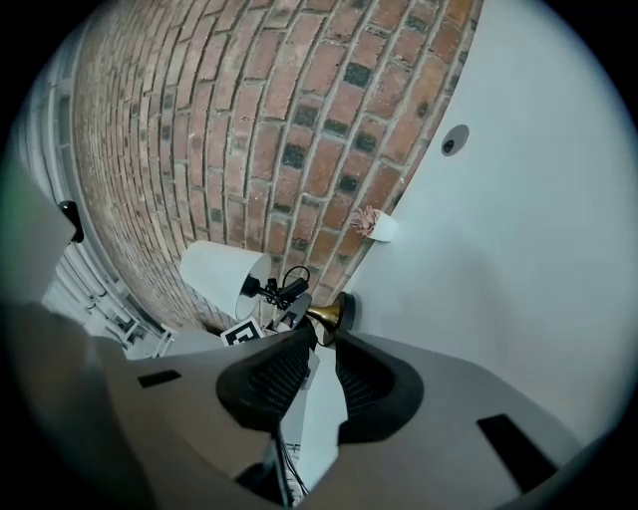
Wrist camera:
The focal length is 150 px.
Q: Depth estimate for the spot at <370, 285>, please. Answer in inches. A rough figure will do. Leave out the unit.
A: 12
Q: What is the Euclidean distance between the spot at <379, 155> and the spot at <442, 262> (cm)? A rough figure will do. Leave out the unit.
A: 21
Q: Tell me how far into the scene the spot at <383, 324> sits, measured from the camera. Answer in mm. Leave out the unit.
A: 226
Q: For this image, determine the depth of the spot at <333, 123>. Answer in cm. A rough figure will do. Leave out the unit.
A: 21
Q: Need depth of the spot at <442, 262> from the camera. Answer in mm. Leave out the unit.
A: 152
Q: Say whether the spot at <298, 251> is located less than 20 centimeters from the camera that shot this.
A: No.
